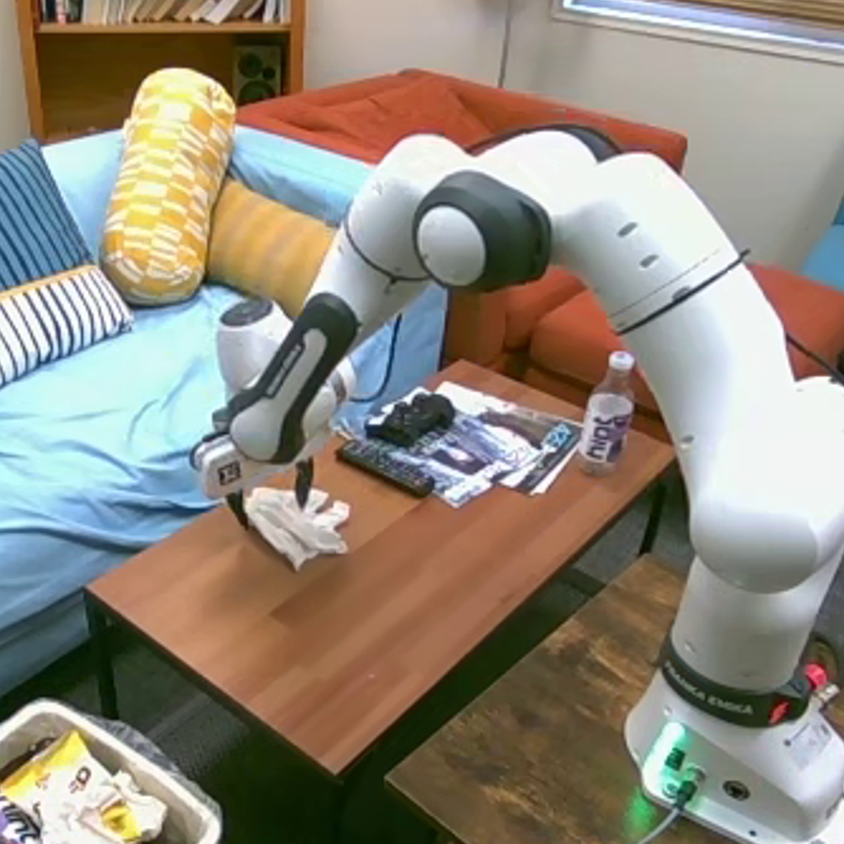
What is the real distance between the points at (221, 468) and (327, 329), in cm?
34.3
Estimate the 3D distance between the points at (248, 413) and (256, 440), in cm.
3.3
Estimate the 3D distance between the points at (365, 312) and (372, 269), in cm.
4.5
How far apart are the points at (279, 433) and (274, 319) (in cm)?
15.4
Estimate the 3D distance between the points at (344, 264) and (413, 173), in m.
0.12
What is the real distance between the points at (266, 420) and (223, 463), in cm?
20.1
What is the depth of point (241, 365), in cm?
120.6
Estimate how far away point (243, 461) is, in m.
1.32
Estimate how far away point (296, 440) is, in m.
1.12
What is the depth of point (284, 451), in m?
1.13
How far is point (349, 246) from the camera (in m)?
0.99
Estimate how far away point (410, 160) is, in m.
0.91
